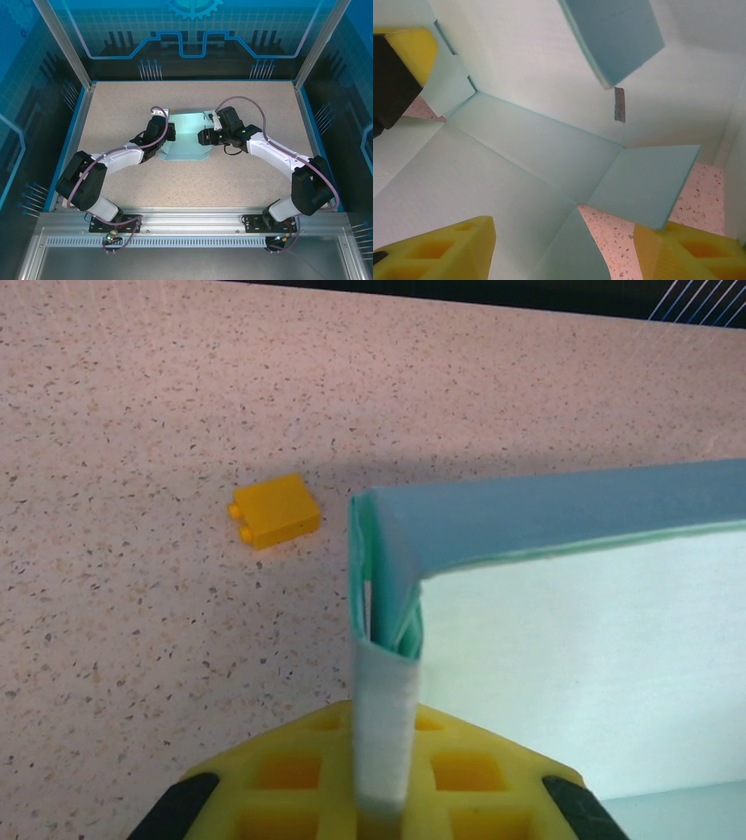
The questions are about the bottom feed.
How much farther into the scene does the small orange brick at pixel [275, 512] lie than the spot at pixel [241, 759]? (in inches)
Answer: 6.9 inches.
Where along the depth axis is the spot at pixel [216, 644], counting from the camera? (in inches)
Answer: 8.5 inches.
Length of the straight line joining the spot at pixel [207, 406] and the small orange brick at pixel [275, 512]? (in inches)
Answer: 4.1 inches.
depth from camera for the spot at pixel [246, 428]
(in inches)
Answer: 11.4 inches.
